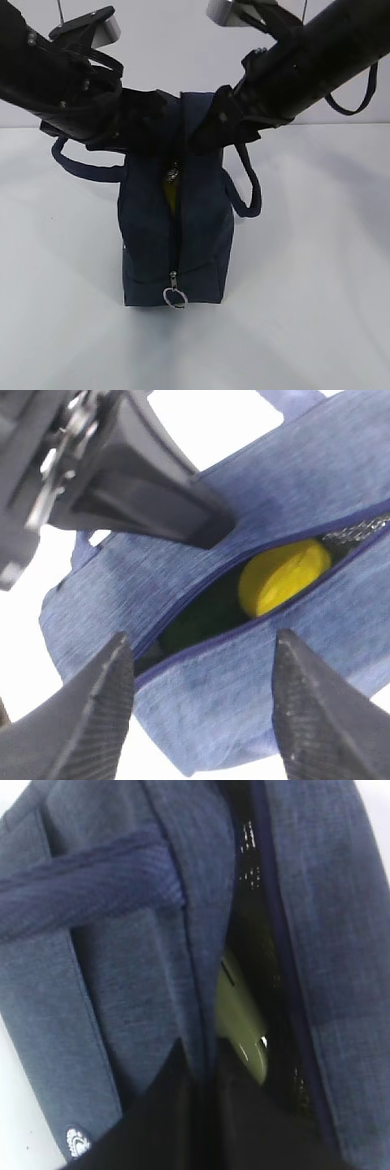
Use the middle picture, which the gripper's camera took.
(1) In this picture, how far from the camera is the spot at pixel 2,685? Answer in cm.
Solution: around 38 cm
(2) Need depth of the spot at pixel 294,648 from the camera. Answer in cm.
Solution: around 10 cm
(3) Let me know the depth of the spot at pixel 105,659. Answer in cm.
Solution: around 10 cm
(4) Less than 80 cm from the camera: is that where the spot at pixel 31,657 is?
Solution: yes
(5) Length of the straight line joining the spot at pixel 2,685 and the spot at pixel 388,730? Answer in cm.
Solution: around 38 cm
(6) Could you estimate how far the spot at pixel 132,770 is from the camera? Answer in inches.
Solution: around 13 in
